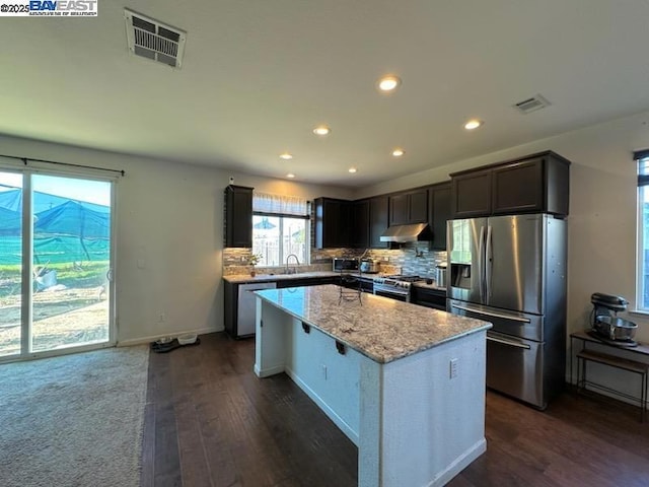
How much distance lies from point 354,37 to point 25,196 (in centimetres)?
438

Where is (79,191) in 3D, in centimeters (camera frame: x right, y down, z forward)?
(-337, -72, 378)

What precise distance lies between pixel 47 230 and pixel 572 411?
20.6ft

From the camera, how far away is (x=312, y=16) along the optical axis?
5.04 ft

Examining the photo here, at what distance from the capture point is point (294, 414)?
244 centimetres

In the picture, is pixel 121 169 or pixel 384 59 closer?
pixel 384 59

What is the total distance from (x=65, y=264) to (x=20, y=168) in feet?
4.18

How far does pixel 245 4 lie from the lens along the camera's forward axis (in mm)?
1465

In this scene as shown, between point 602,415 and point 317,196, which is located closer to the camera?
point 602,415

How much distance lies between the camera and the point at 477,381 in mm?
1948

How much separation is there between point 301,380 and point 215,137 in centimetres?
294

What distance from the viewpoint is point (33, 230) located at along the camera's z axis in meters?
3.52

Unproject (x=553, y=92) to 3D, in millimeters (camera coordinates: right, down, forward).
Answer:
(1881, -1238, 2260)

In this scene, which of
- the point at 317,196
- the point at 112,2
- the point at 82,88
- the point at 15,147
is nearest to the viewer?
the point at 112,2

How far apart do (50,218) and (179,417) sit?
3.24 metres

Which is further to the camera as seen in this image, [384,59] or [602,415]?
[602,415]

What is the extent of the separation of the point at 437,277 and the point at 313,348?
224 centimetres

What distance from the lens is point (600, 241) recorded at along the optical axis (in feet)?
9.43

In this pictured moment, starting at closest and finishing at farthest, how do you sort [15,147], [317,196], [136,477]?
[136,477], [15,147], [317,196]

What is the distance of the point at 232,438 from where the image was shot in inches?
84.0

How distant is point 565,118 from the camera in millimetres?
2711

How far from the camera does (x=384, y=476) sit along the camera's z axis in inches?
56.9

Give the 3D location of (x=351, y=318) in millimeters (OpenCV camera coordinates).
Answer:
(206, 571, 2105)
